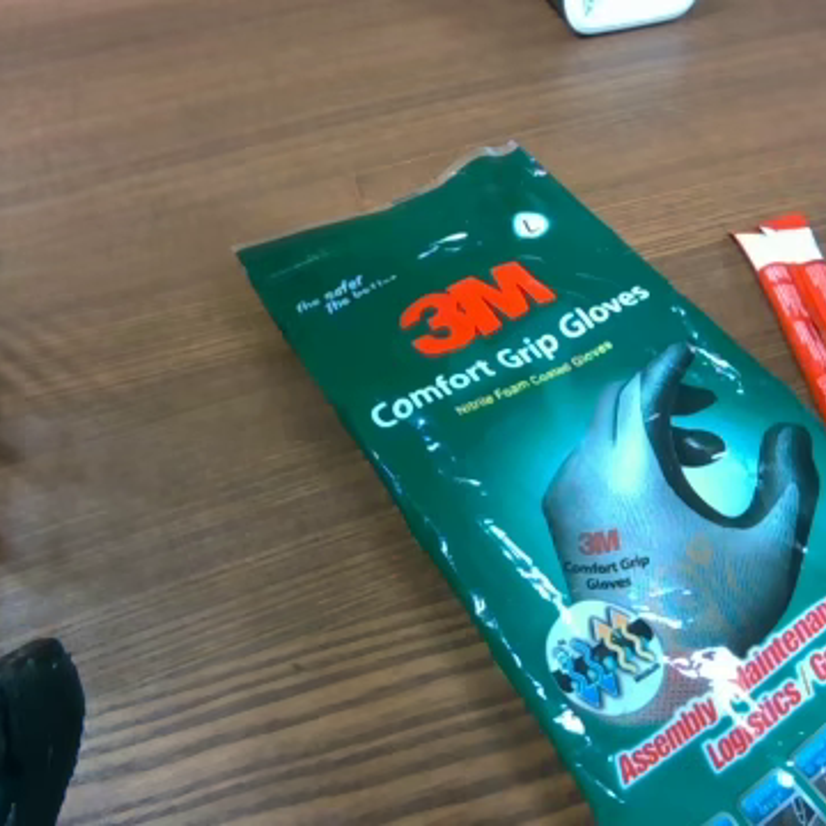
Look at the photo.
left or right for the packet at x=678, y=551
Right

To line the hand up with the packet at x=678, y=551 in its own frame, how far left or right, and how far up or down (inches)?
2.4in right, 2.3in down

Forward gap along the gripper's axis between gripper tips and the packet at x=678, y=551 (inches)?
4.2in

